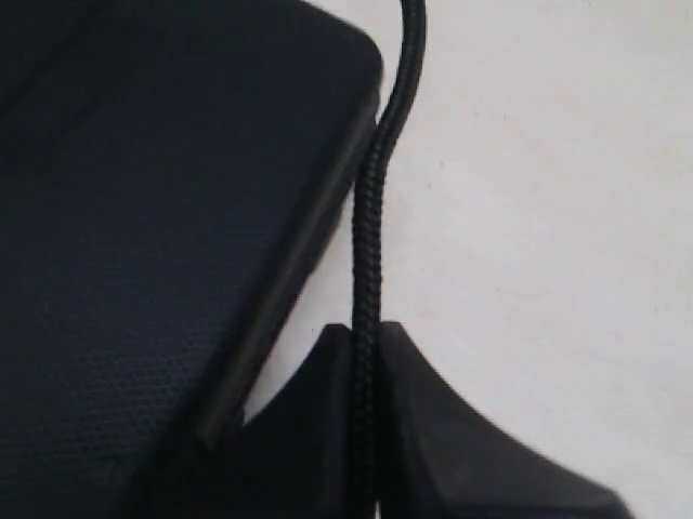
Q1. The point at (500, 58) — depth in cm? Reply in plain English.
A1. The range from the camera to the point at (500, 58) is 26.1 cm.

Q2. The point at (91, 346) — depth in cm? Reply in plain English.
A2. The range from the camera to the point at (91, 346) is 11.4 cm.

Q3. The point at (284, 58) — depth in cm? Reply in plain English.
A3. The range from the camera to the point at (284, 58) is 15.4 cm.

Q4. The point at (81, 152) — depth in cm? Reply in plain English.
A4. The range from the camera to the point at (81, 152) is 12.9 cm.

Q5. The point at (691, 97) — depth in cm? Reply in plain English.
A5. The range from the camera to the point at (691, 97) is 27.8 cm.

